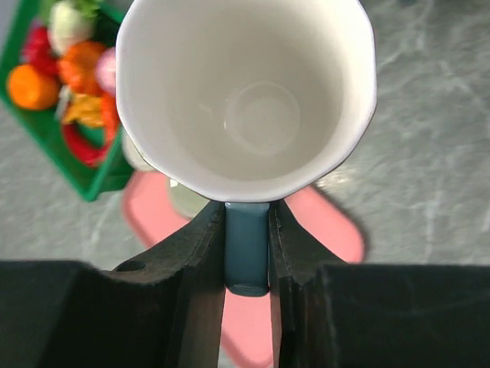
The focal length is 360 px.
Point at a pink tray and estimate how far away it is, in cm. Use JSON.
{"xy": [247, 337], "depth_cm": 41.8}
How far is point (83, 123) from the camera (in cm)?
56.8
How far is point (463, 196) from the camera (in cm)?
32.3
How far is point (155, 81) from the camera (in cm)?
12.8
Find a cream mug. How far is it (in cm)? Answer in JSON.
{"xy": [247, 69], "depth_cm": 16.2}
